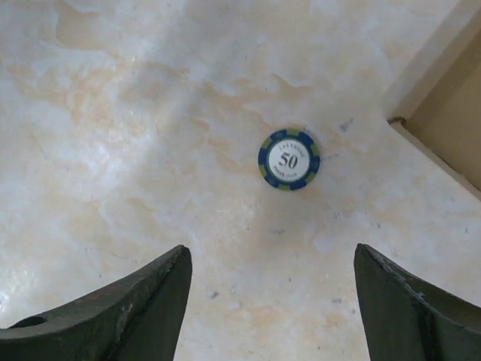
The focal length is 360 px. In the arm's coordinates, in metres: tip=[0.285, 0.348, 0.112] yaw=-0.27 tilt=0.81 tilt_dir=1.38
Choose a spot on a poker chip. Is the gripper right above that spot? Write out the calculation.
Poker chip: at (288, 157)
Spot straight below the gripper: (286, 224)
Offset right in the image: about 0.000 m
Offset up in the image: about 0.044 m
Image right, in the arm's axes = (cos(yaw), sin(yaw)) = (cos(-0.27), sin(-0.27)) = (0.964, -0.267)
Image up, in the arm's axes = (-sin(yaw), cos(yaw)) = (0.267, 0.964)
Move = offset right * image right + offset up * image up = 0.000 * (0.964, -0.267) + 0.044 * (0.267, 0.964) = (0.012, 0.042) m
New position = tip + move = (0.285, 0.348) + (0.012, 0.042) = (0.297, 0.390) m
Length of the move = sqrt(0.012^2 + 0.042^2) = 0.044 m
Lined up (within 0.02 m)? 0.044 >= 0.02, so no
